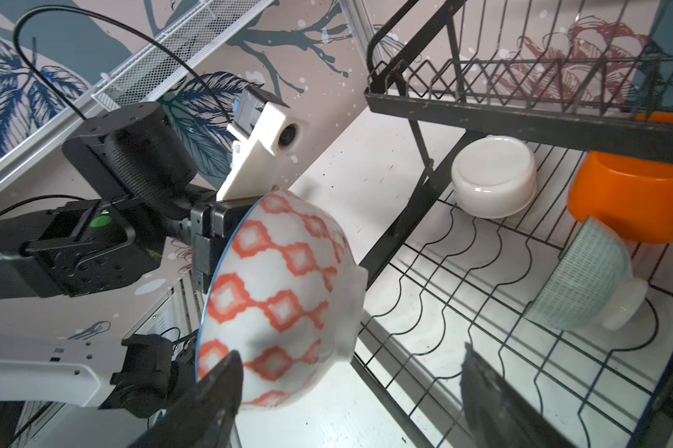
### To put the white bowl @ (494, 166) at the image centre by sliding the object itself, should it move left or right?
left

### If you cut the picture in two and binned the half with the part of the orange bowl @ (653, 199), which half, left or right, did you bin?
right

